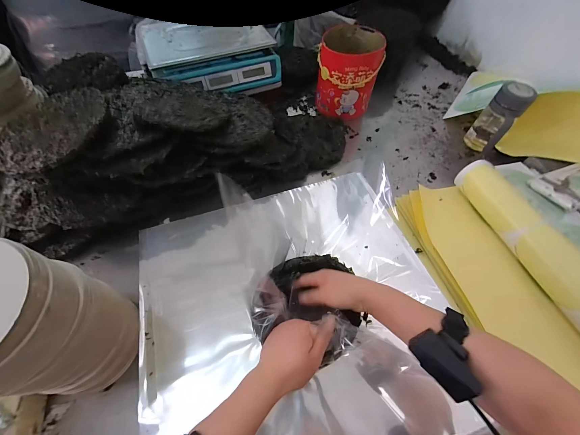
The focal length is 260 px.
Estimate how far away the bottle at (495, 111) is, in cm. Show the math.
Endpoints: (526, 83), (472, 150)
True size ~ 21.9 cm
Size in the image = sqrt((526 - 472)**2 + (150 - 83)**2) = 86 px
Depth = focal length * true size / size in the image = 260 * 21.9 / 86 = 66.2 cm
